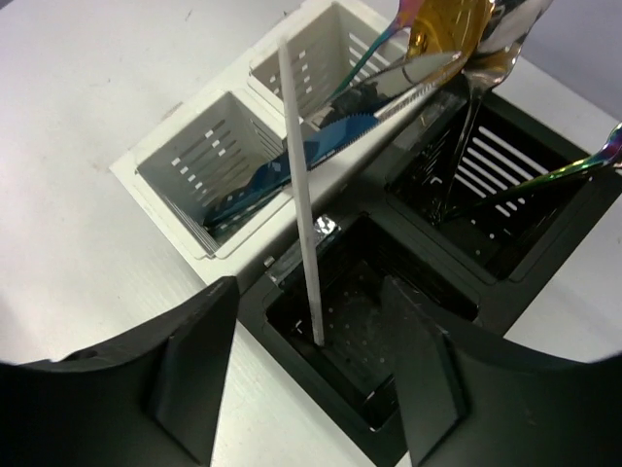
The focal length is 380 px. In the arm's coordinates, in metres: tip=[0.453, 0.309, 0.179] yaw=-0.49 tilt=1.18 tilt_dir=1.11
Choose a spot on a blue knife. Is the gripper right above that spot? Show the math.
Blue knife: at (277, 170)
Going straight down, the gripper lands at: (327, 321)
Gap right in the picture ≈ -0.021 m
Gap up in the picture ≈ 0.073 m
Picture right, in the arm's axes = (cos(yaw), sin(yaw)) = (cos(-0.49), sin(-0.49)) = (0.882, -0.471)
Picture up, in the arm's axes = (-sin(yaw), cos(yaw)) = (0.471, 0.882)
Move = gap right * picture right + gap up * picture up = -0.021 * (0.882, -0.471) + 0.073 * (0.471, 0.882) = (0.016, 0.074) m
Target = tip + move = (0.453, 0.309) + (0.016, 0.074) = (0.469, 0.383) m
Distance to move = sqrt(0.016^2 + 0.074^2) = 0.076 m
Lined up (within 0.02 m)? 0.076 >= 0.02, so no
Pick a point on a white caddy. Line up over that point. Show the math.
White caddy: at (185, 185)
Going straight down, the gripper lands at: (327, 321)
Gap right in the picture ≈ -0.092 m
Gap up in the picture ≈ 0.086 m
Picture right, in the arm's axes = (cos(yaw), sin(yaw)) = (cos(-0.49), sin(-0.49)) = (0.882, -0.471)
Picture up, in the arm's axes = (-sin(yaw), cos(yaw)) = (0.471, 0.882)
Move = gap right * picture right + gap up * picture up = -0.092 * (0.882, -0.471) + 0.086 * (0.471, 0.882) = (-0.041, 0.119) m
Target = tip + move = (0.453, 0.309) + (-0.041, 0.119) = (0.412, 0.428) m
Distance to move = sqrt((-0.041)^2 + 0.119^2) = 0.126 m
Already lined up (within 0.02 m)? 0.126 >= 0.02, so no
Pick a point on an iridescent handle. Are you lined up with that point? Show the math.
Iridescent handle: at (573, 165)
Going straight down, the gripper lands at: (327, 321)
Gap right in the picture ≈ 0.134 m
Gap up in the picture ≈ 0.066 m
Picture right, in the arm's axes = (cos(yaw), sin(yaw)) = (cos(-0.49), sin(-0.49)) = (0.882, -0.471)
Picture up, in the arm's axes = (-sin(yaw), cos(yaw)) = (0.471, 0.882)
Move = gap right * picture right + gap up * picture up = 0.134 * (0.882, -0.471) + 0.066 * (0.471, 0.882) = (0.149, -0.005) m
Target = tip + move = (0.453, 0.309) + (0.149, -0.005) = (0.602, 0.304) m
Distance to move = sqrt(0.149^2 + (-0.005)^2) = 0.149 m
Lined up (within 0.02 m)? 0.149 >= 0.02, so no
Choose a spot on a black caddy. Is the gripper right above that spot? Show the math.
Black caddy: at (340, 409)
Going straight down, the gripper lands at: (327, 321)
Gap right in the picture ≈ 0.012 m
Gap up in the picture ≈ -0.049 m
Picture right, in the arm's axes = (cos(yaw), sin(yaw)) = (cos(-0.49), sin(-0.49)) = (0.882, -0.471)
Picture up, in the arm's axes = (-sin(yaw), cos(yaw)) = (0.471, 0.882)
Move = gap right * picture right + gap up * picture up = 0.012 * (0.882, -0.471) + (-0.049) * (0.471, 0.882) = (-0.012, -0.049) m
Target = tip + move = (0.453, 0.309) + (-0.012, -0.049) = (0.441, 0.260) m
Distance to move = sqrt((-0.012)^2 + (-0.049)^2) = 0.050 m
Lined up (within 0.02 m)? 0.050 >= 0.02, so no
